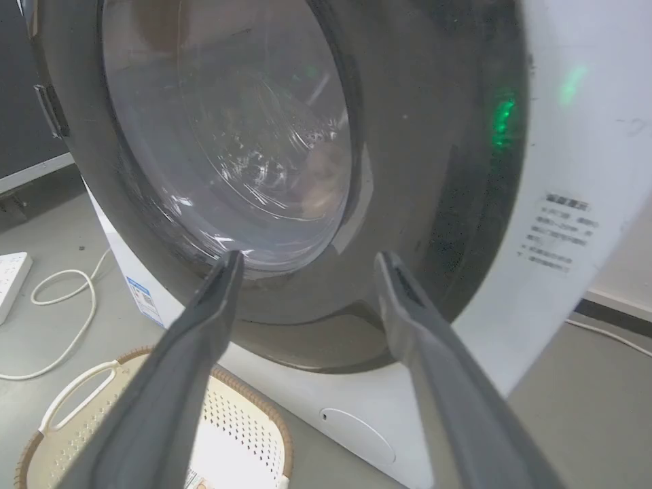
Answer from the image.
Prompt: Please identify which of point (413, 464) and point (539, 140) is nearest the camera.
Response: point (539, 140)

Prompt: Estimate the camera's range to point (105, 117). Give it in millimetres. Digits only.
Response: 353

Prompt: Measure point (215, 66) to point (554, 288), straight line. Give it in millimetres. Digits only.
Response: 321

